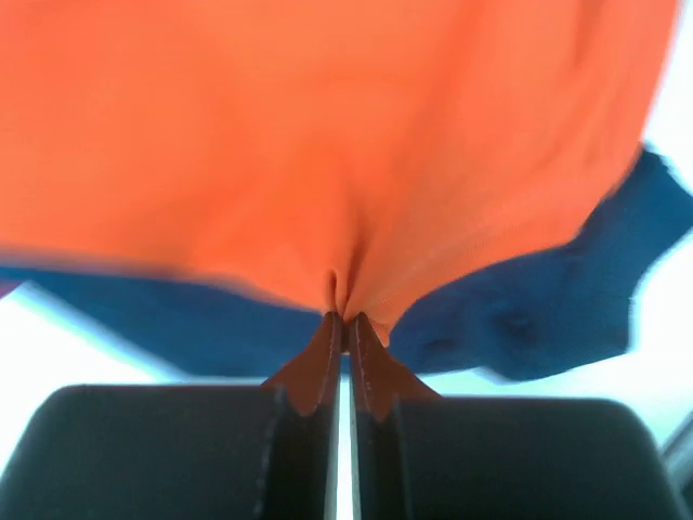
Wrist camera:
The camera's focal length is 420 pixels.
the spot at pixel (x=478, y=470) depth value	3.0 cm
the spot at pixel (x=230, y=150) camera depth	18.4 cm
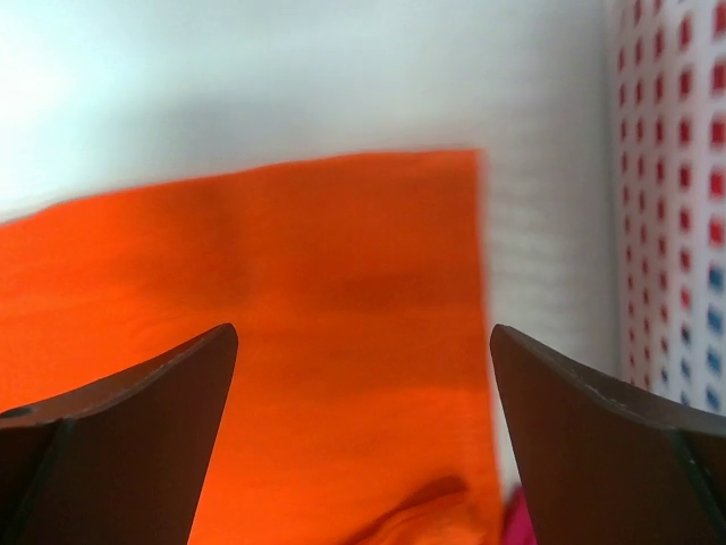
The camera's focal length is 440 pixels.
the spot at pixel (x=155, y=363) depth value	10.4 cm
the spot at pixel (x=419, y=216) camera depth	16.7 cm
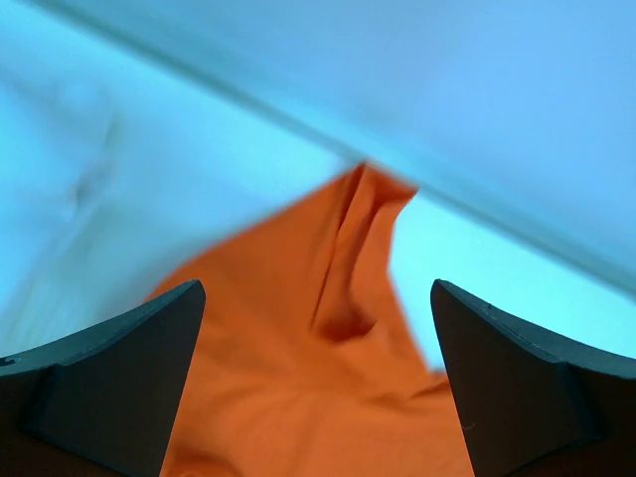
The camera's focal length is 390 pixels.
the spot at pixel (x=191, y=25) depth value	25.6 cm
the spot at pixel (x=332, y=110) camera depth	28.9 cm
